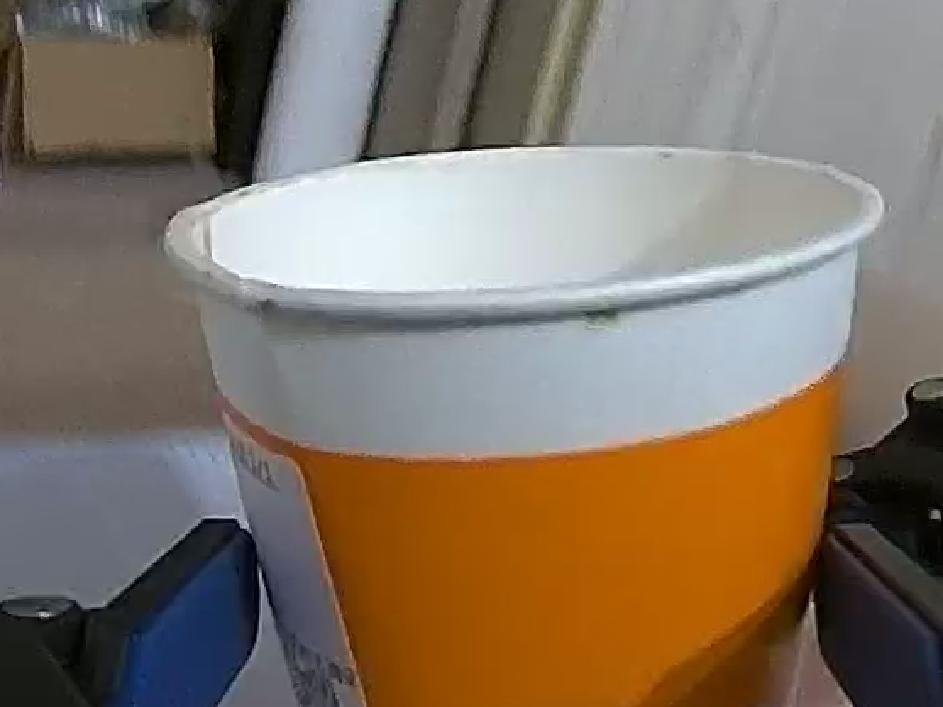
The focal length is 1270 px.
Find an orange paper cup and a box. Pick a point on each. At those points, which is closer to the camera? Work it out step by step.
Orange paper cup: pixel (532, 393), depth: about 10.5 cm
Box: pixel (71, 95), depth: about 68.5 cm
Depths: 10.5 < 68.5
Closer: orange paper cup
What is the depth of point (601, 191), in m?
0.161
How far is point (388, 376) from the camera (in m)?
0.106
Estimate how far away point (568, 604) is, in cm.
11.2
